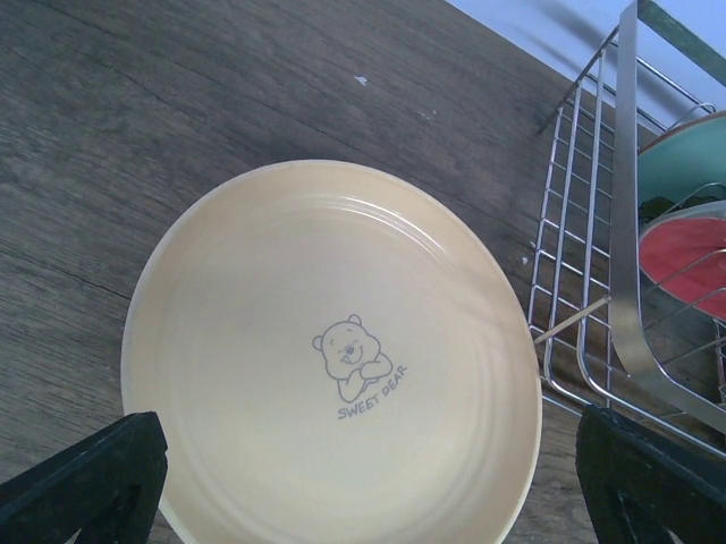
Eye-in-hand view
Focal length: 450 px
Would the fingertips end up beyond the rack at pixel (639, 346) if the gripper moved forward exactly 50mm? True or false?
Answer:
false
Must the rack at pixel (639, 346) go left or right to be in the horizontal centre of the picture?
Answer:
left
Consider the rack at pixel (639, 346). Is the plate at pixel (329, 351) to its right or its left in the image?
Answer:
left
